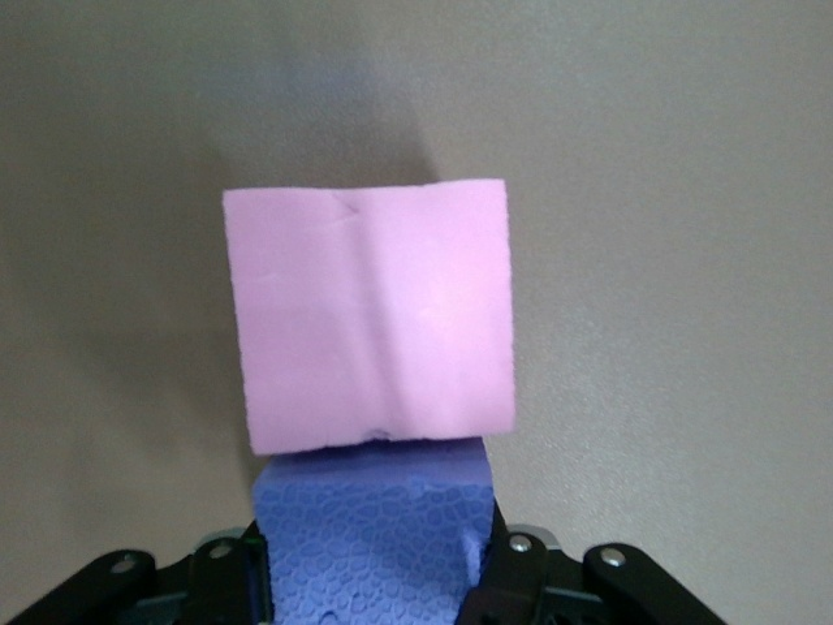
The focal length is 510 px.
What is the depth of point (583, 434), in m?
0.184
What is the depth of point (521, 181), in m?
0.170
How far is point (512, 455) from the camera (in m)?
0.184
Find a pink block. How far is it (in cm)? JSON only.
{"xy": [374, 292], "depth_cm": 11.3}
